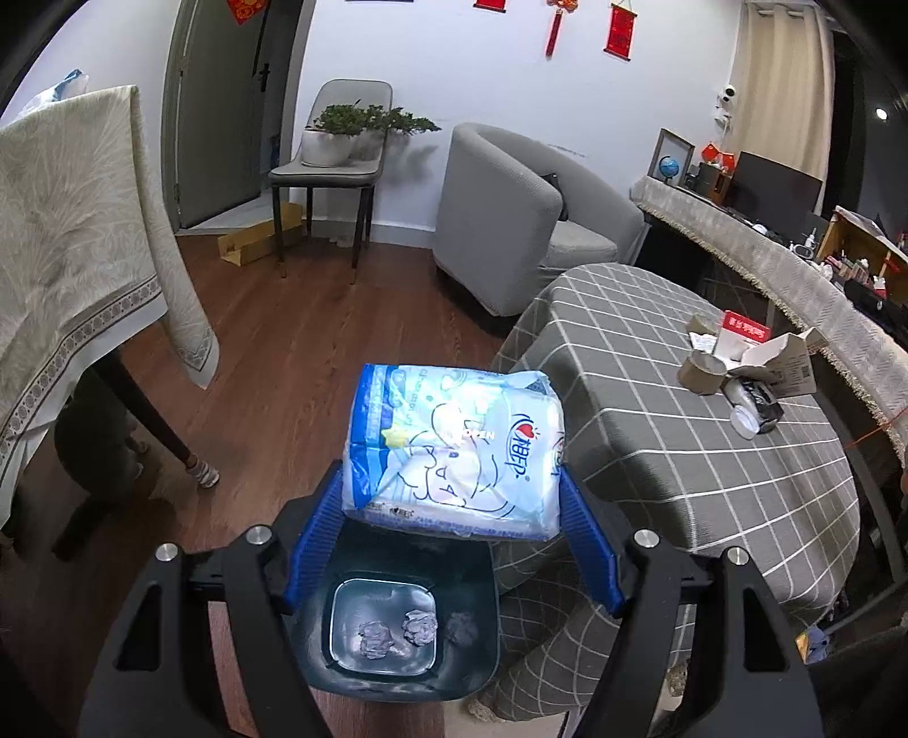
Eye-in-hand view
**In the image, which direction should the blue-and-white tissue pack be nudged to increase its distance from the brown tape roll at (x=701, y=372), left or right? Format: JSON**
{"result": "left"}

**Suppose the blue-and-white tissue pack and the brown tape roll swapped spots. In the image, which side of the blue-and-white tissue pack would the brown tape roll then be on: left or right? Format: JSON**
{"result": "left"}

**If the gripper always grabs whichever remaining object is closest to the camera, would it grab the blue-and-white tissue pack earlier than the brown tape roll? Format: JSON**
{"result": "yes"}

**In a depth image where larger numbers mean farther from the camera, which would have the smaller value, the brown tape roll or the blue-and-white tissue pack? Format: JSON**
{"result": "the blue-and-white tissue pack"}

